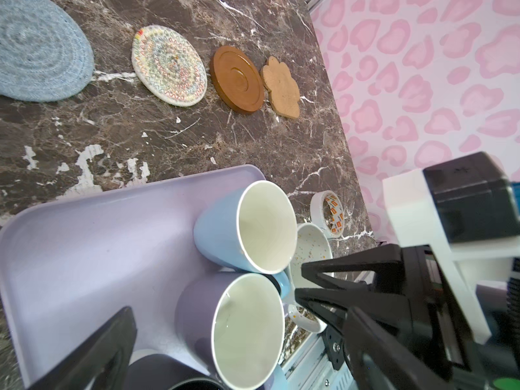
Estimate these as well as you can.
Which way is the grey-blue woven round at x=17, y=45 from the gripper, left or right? Left, as far as I can tell.
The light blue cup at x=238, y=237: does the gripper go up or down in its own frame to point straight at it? It's down in the gripper's frame.
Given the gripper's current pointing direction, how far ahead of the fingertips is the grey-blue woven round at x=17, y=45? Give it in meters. About 0.173 m along the axis.
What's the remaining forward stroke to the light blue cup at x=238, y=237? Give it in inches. Approximately 3.4 in.
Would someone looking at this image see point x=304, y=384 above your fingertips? No.
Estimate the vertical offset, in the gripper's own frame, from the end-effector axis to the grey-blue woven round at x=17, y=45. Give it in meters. Go 0.112 m up.
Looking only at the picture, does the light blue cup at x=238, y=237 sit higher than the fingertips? Yes.
